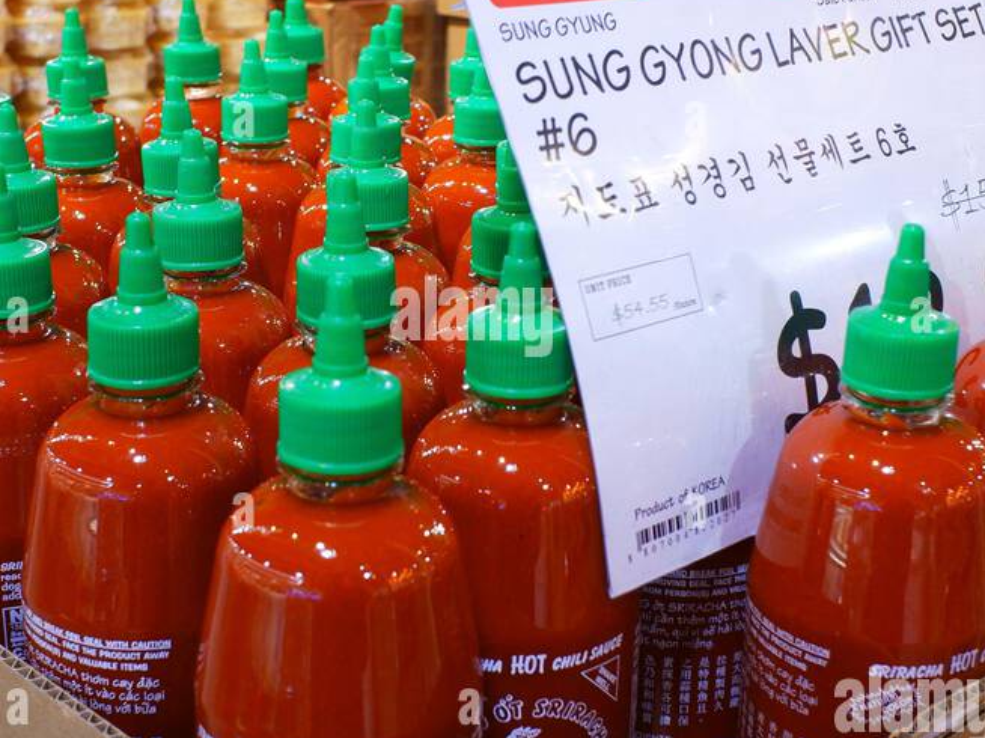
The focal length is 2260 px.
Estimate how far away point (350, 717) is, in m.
0.69
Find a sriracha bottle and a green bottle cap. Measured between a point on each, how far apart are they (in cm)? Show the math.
Sriracha bottle: at (538, 625), depth ≈ 75.1 cm
Green bottle cap: at (341, 401), depth ≈ 68.9 cm
Offset in the image plane ≈ 9.8 cm
Depth offset = 75.1 − 68.9 = 6.2 cm
Total distance = √(offset in the image plane² + depth offset²) = √(9.8² + 6.2²) = 11.6 cm
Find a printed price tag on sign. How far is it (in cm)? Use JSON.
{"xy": [743, 142], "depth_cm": 82.9}
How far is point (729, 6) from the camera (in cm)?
84.0
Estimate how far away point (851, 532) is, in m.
0.74
